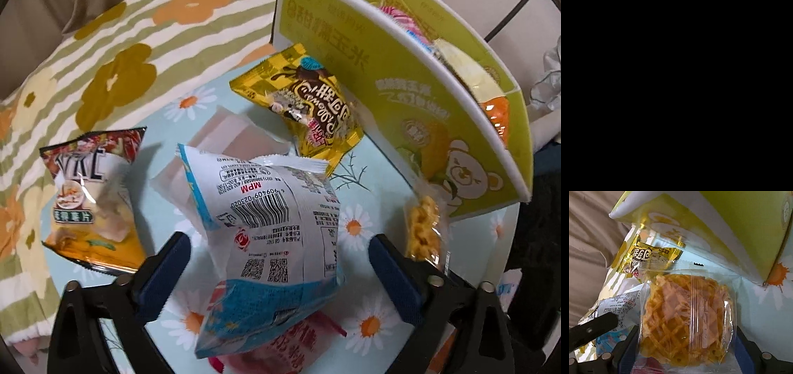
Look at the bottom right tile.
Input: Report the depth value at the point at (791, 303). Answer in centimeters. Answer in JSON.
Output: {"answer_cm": 9.7}
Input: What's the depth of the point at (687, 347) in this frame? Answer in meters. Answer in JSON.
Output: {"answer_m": 0.091}
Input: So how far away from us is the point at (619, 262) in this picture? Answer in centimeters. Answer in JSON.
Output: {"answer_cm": 106.0}
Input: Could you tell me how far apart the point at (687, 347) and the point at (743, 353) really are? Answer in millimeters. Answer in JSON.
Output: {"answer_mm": 41}
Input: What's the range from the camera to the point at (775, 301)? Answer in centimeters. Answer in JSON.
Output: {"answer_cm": 10.8}
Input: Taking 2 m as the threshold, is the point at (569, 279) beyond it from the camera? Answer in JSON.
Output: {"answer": false}
